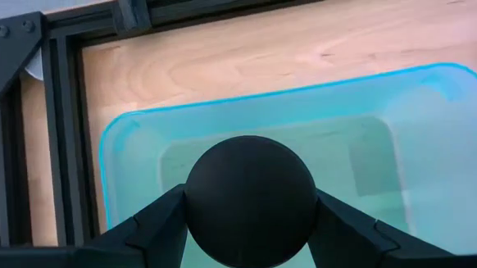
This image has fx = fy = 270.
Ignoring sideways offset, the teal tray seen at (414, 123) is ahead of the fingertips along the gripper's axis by 8.4 cm.
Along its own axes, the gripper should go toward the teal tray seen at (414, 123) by 12.6 cm right and 1.0 cm up.
